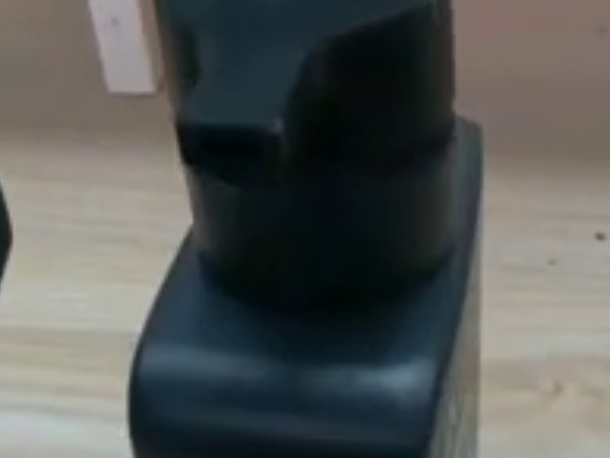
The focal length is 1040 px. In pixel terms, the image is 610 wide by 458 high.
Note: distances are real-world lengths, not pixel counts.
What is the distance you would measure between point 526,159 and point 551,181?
14 millimetres

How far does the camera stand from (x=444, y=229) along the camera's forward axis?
120 millimetres

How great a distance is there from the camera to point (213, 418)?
0.371ft

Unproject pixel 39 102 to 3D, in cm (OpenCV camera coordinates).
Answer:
(-9.6, -4.6, 37.9)

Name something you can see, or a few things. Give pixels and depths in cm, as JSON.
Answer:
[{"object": "black-capped dark bottle", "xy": [298, 440], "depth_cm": 11.1}]

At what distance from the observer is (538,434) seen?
0.784ft

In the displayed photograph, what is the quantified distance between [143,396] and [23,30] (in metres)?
0.334

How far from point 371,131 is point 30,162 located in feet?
0.872

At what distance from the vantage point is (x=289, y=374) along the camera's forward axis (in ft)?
0.370

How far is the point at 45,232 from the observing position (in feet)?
1.054

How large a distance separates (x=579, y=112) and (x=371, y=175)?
0.250 metres

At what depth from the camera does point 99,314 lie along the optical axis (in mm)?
287

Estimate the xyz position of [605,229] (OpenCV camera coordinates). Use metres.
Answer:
(0.087, 0.000, 0.294)

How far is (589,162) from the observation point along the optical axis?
0.319 metres

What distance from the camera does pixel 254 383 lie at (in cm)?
11.3
